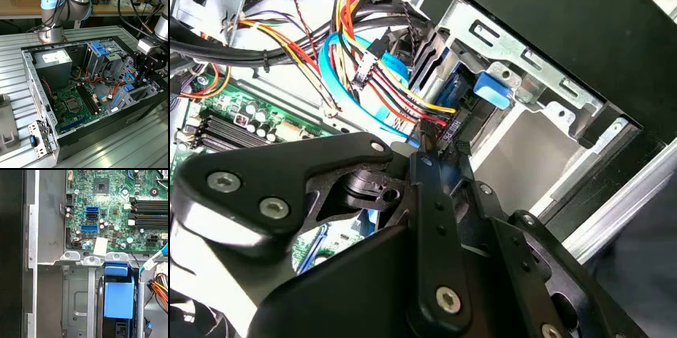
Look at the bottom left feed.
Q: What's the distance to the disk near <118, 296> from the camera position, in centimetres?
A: about 15.6 centimetres
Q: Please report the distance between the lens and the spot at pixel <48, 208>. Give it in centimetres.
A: about 25.7 centimetres
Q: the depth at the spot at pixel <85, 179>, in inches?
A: about 12.4 inches
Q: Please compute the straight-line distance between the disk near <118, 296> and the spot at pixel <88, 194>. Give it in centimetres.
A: about 19.4 centimetres
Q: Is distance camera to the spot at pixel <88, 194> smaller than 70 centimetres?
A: yes
